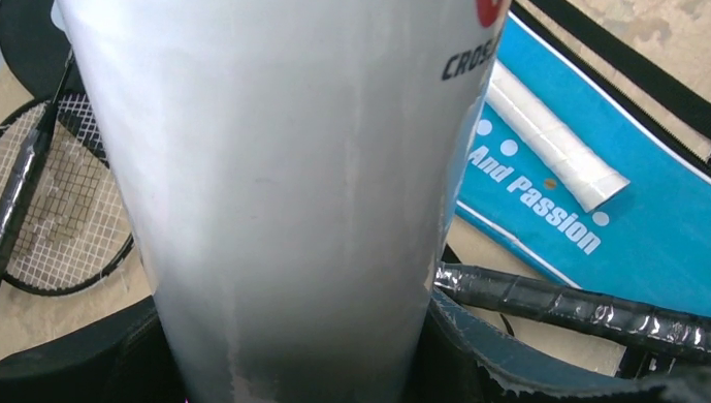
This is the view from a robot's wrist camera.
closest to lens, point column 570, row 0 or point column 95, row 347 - Point column 95, row 347
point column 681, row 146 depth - 11.9 in
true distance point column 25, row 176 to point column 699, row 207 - 21.2 in
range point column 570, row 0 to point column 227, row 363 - 15.3 in
